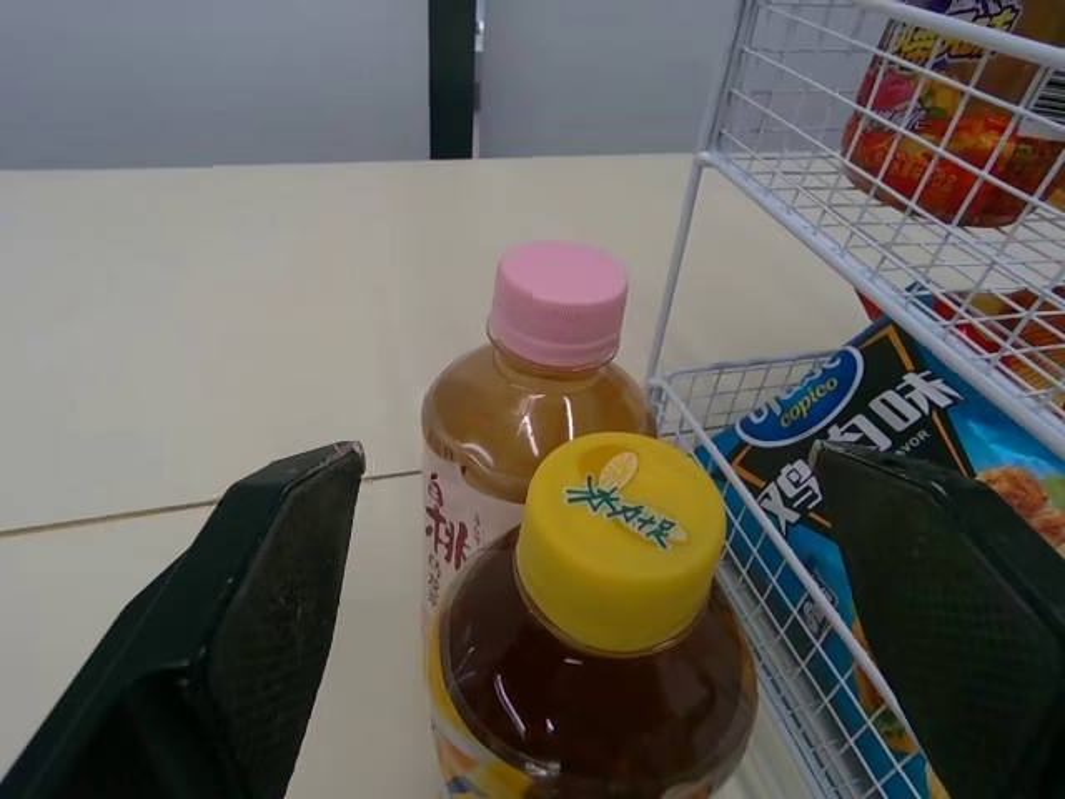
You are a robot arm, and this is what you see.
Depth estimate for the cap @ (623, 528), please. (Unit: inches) Looks like 3.6 inches.
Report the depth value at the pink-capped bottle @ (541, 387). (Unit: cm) Looks like 15.0 centimeters.
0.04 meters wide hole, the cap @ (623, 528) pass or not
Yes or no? Yes.
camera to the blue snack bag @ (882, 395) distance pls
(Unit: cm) It's 21.6 centimeters away.
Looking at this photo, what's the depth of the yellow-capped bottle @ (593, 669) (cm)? Its depth is about 10.0 centimeters.
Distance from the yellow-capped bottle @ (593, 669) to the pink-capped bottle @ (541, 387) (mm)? roughly 67 millimeters
